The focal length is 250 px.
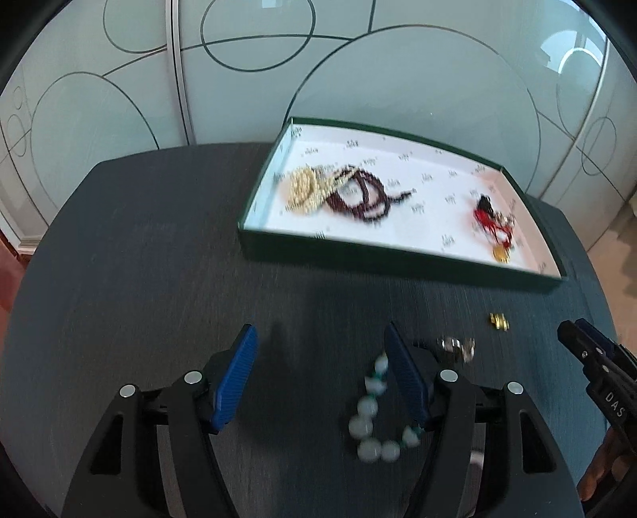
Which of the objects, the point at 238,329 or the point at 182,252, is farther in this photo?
the point at 182,252

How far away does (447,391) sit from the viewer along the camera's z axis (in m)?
0.065

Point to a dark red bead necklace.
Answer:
(360,197)

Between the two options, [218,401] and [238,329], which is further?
[238,329]

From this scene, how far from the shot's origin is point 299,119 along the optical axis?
0.902 feet

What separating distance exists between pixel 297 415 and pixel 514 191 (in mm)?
380

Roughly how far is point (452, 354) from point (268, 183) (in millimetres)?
213

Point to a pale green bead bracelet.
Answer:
[372,414]

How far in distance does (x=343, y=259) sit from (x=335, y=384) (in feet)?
0.274

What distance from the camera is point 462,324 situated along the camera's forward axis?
16.5 centimetres

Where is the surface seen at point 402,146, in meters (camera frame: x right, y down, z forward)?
(0.112, -0.164, 0.290)

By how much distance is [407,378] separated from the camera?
0.266 ft

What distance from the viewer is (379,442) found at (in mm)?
114

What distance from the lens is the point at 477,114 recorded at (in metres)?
0.266

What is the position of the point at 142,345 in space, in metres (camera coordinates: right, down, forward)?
(-0.126, 0.056, 0.131)

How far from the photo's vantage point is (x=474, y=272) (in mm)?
168

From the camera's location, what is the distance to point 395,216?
0.738 ft

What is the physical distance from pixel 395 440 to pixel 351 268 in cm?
12.4

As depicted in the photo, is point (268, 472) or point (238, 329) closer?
point (268, 472)

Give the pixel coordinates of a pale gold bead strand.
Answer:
(304, 191)
